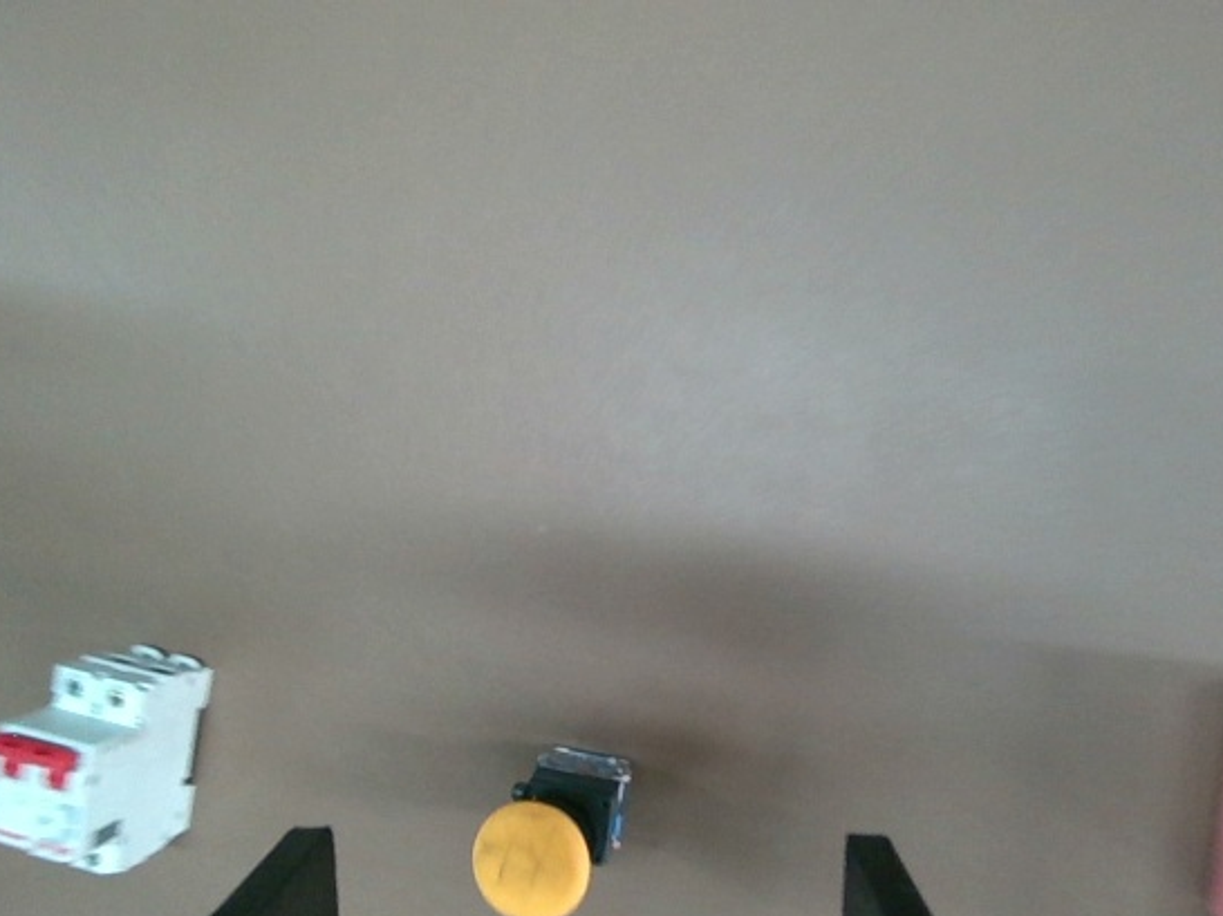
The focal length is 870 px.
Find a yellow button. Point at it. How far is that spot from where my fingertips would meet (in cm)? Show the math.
Where the fingertips would meet: at (598, 856), depth ≈ 16.4 cm
Yellow button: at (531, 852), depth ≈ 27.0 cm
Forward = object depth - fingertip depth = 27.0 - 16.4 = 10.6 cm
Right of the fingertips ≈ -2.8 cm
Down from the fingertips ≈ 3.7 cm
Distance = √(forward² + right² + down²) = √(10.6² + (-2.8)² + 3.7²) = 11.6 cm
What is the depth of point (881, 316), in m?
0.33
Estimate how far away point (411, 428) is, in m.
0.35
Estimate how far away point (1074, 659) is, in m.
0.33
